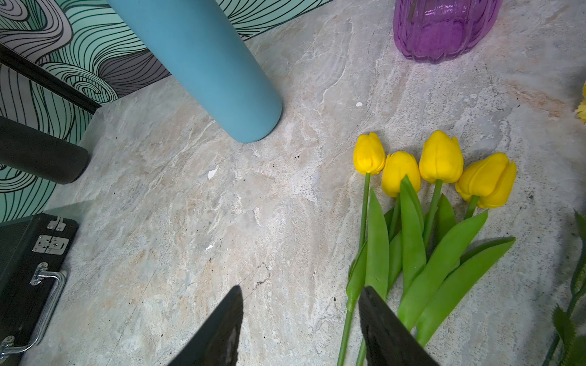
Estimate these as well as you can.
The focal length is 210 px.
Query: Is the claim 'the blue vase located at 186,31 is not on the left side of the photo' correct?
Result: no
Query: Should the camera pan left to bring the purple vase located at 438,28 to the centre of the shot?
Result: no
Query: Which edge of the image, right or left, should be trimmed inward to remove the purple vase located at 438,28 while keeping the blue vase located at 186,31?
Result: right
